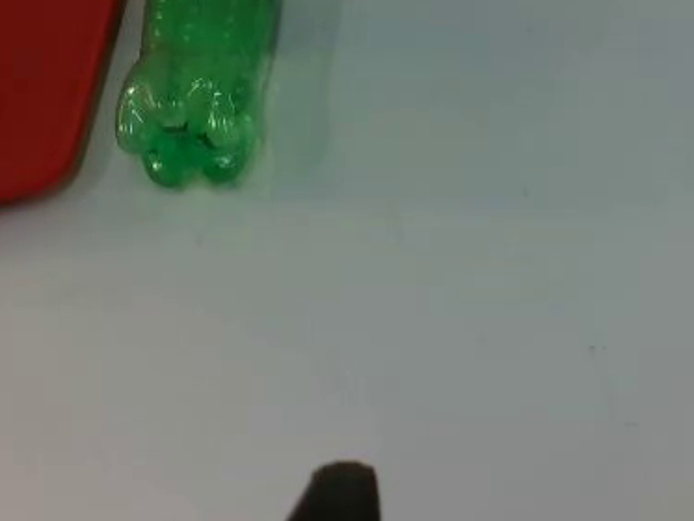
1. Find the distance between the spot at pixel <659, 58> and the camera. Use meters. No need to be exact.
0.55
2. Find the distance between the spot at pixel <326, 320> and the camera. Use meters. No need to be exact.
0.47
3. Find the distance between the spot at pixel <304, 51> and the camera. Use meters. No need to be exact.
0.57
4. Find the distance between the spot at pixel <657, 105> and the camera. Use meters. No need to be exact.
0.53
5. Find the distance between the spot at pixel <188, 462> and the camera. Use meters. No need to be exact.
0.43
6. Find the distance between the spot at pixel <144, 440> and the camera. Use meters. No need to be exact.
0.44
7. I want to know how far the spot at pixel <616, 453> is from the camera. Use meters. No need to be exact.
0.42
